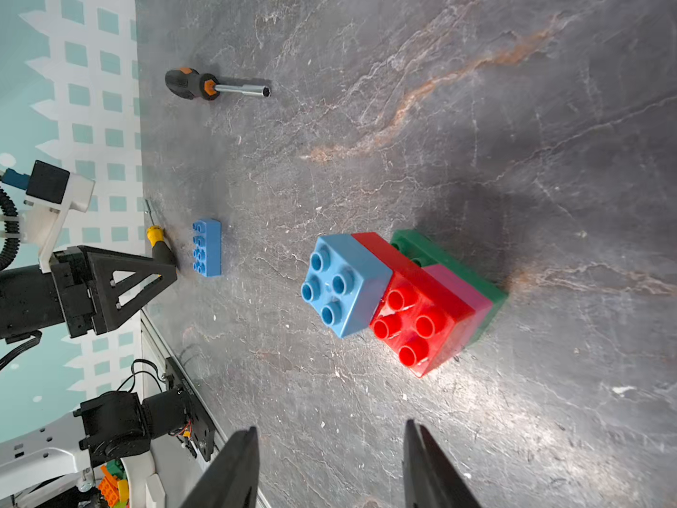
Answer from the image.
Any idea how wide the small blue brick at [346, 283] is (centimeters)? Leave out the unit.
3.8
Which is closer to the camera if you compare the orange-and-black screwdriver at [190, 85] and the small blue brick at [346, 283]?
small blue brick
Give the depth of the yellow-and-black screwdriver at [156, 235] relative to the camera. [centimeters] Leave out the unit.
55.2
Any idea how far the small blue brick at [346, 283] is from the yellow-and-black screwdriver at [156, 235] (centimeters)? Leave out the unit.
52.2
